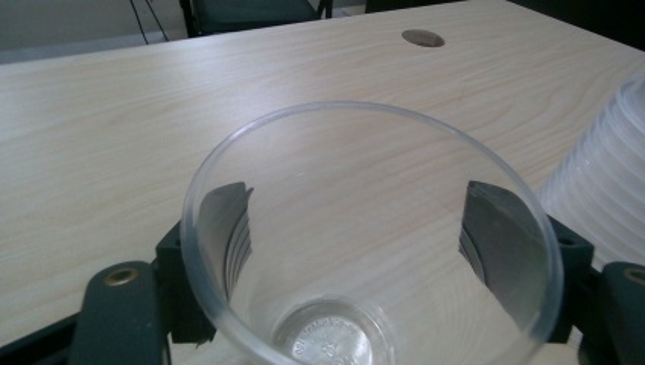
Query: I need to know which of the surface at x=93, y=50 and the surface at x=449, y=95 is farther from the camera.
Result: surface at x=93, y=50
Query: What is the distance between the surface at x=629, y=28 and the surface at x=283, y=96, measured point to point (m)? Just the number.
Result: 0.920
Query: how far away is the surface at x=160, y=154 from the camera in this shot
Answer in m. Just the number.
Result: 0.203
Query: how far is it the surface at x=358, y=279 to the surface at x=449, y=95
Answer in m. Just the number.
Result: 0.215
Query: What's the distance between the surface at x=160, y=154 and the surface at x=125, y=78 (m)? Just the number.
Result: 0.104
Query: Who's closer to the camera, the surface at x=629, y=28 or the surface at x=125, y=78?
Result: surface at x=125, y=78
